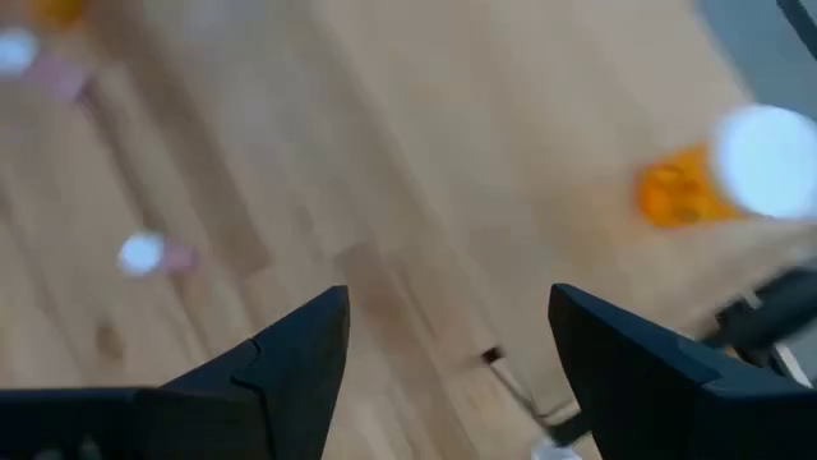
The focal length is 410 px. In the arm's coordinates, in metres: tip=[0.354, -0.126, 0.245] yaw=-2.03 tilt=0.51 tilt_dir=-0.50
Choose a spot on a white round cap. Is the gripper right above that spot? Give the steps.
White round cap: at (18, 40)
Where the gripper would land: (422, 296)
Error right in the picture ≈ -0.306 m
Error up in the picture ≈ 0.188 m
Picture right, in the arm's axes = (cos(yaw), sin(yaw)) = (cos(-2.03), sin(-2.03)) = (-0.443, -0.896)
Picture up, in the arm's axes = (-sin(yaw), cos(yaw)) = (0.896, -0.443)
Move = error right × picture right + error up × picture up = -0.306 × (-0.443, -0.896) + 0.188 × (0.896, -0.443) = (0.304, 0.191) m
Goal = tip + move = (0.354, -0.126) + (0.304, 0.191) = (0.658, 0.065) m
Length of the move = √(0.304² + 0.191²) = 0.359 m
Lined up (within 0.02 m)? 0.359 ≥ 0.02, so no
